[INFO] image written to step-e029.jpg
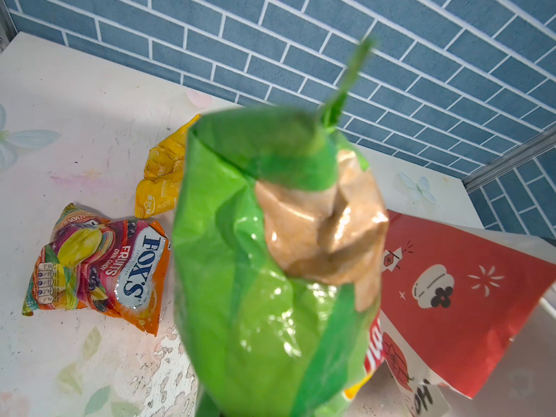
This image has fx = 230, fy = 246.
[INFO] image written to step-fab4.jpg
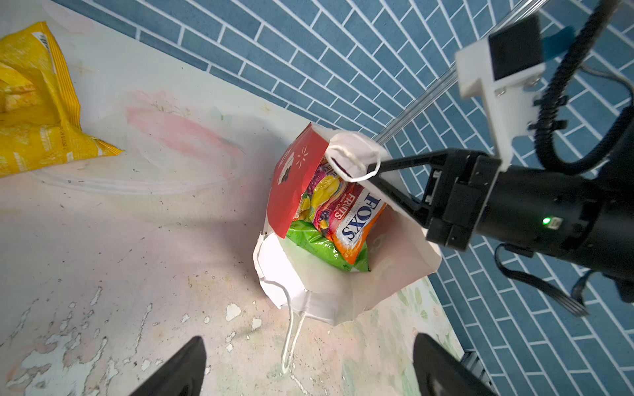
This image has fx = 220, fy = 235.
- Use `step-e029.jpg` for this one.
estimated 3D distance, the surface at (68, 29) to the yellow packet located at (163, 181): 363 millimetres
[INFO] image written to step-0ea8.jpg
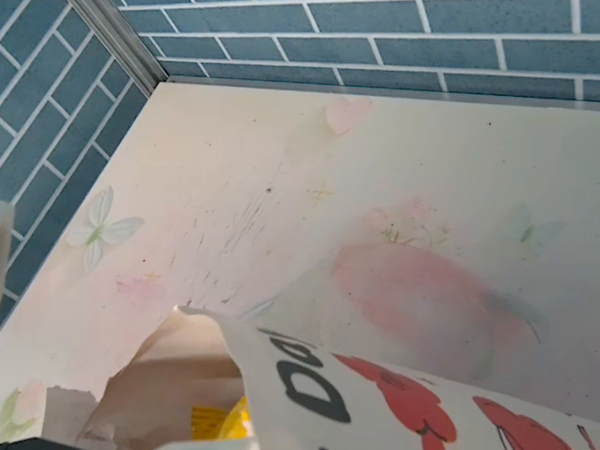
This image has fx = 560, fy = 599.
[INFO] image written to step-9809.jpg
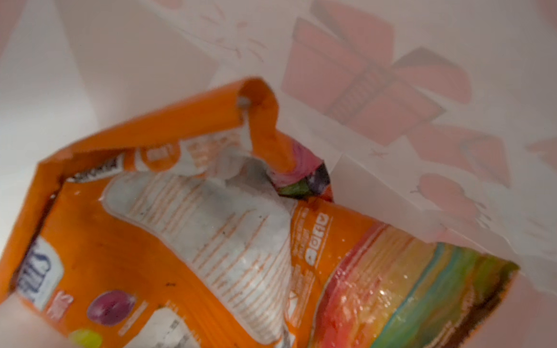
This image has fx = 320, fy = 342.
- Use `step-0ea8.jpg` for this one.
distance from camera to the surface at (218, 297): 529 millimetres
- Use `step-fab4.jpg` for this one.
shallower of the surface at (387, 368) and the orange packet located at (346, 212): the orange packet located at (346, 212)
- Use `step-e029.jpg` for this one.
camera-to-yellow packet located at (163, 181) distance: 305 millimetres
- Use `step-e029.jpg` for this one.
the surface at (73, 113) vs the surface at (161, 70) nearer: the surface at (73, 113)
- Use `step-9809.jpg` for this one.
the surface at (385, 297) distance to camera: 92 millimetres
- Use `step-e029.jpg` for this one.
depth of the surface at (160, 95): 438 millimetres
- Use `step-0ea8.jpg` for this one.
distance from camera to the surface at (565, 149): 463 millimetres
